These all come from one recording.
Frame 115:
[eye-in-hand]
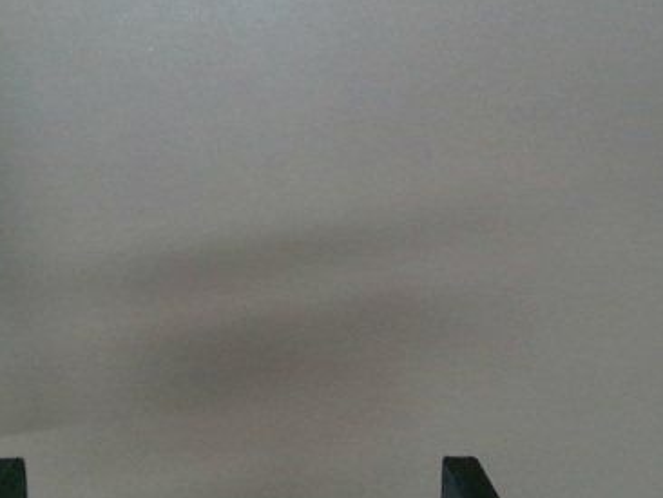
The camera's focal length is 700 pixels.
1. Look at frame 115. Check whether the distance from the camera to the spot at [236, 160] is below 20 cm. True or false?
false
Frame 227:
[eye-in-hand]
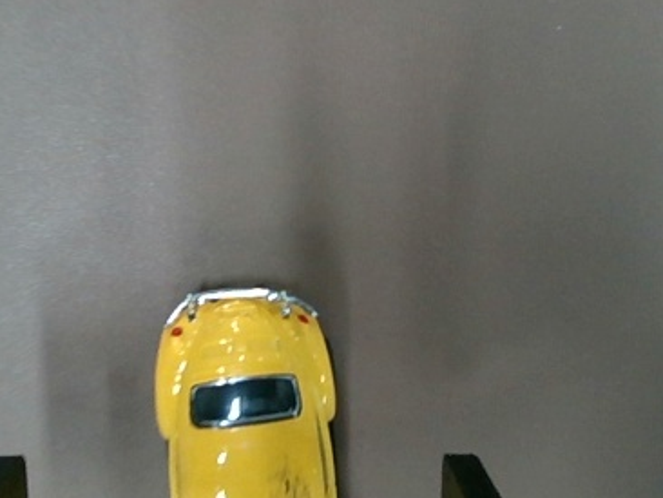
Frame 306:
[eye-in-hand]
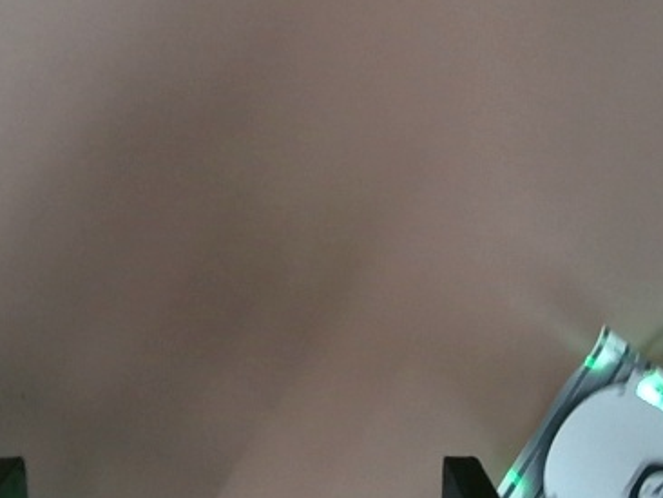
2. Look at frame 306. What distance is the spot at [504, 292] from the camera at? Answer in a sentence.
Its depth is about 63.5 cm.
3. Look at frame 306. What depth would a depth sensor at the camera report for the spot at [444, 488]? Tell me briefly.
About 15.1 cm.
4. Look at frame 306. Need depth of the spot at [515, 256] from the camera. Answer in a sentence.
The depth is 62.9 cm.
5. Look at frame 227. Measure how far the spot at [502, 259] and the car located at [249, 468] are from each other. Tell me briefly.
9.0 cm or so.
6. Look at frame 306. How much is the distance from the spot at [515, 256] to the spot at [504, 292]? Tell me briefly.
About 3.4 cm.
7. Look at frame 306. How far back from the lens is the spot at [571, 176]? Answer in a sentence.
I'd estimate 63.3 cm.
